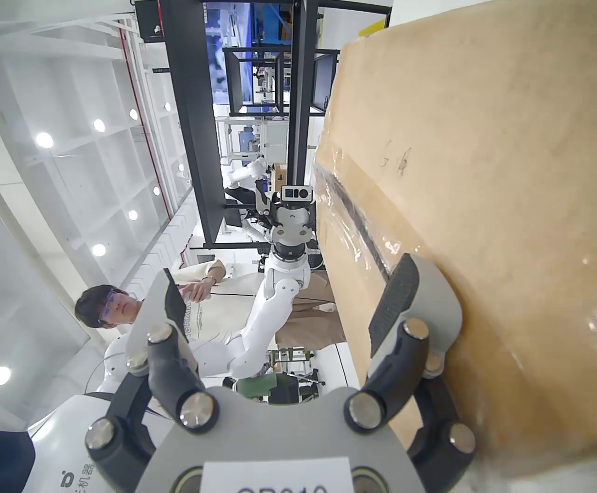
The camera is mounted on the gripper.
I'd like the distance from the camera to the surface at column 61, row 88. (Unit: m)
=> 3.306
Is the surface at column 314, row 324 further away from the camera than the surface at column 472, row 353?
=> yes
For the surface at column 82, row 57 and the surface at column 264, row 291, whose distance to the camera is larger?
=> surface at column 82, row 57
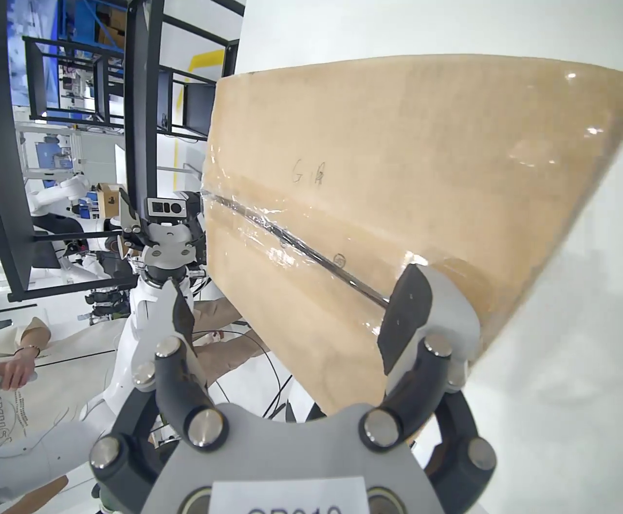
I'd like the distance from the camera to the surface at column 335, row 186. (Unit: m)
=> 0.155
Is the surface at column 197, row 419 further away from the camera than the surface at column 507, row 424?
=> no
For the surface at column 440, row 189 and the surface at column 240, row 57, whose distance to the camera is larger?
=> surface at column 240, row 57
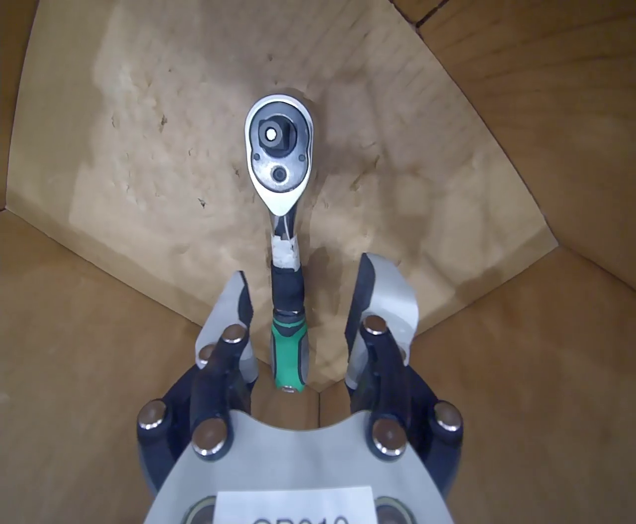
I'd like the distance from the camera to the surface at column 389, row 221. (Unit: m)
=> 0.139
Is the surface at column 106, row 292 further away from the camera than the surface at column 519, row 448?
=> yes
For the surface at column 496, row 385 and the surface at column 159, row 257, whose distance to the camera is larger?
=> surface at column 159, row 257
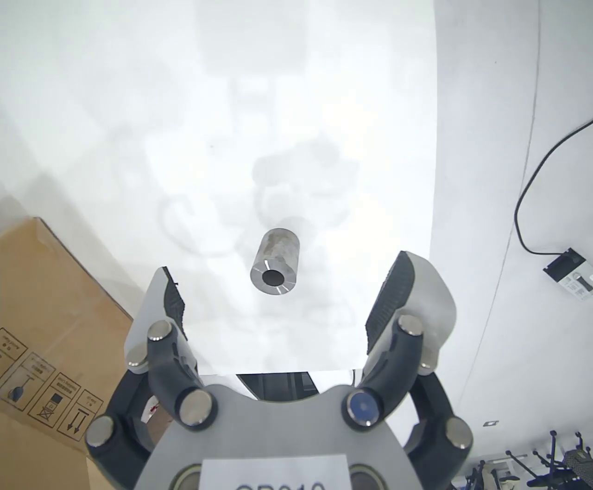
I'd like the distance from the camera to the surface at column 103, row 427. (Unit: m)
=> 0.058
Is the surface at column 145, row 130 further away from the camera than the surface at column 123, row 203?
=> no
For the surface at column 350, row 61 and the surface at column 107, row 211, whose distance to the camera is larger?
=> surface at column 107, row 211
